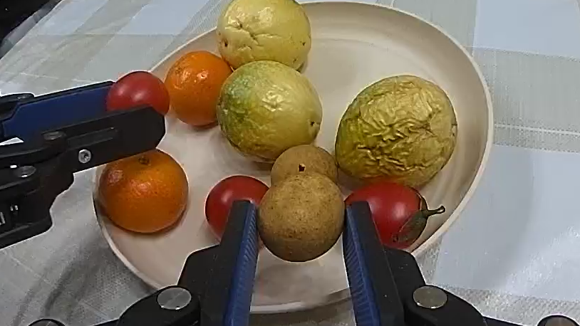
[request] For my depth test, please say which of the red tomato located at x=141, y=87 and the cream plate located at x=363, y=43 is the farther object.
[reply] cream plate
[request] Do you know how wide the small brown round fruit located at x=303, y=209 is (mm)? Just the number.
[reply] 23
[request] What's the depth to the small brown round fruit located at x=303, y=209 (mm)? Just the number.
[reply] 111
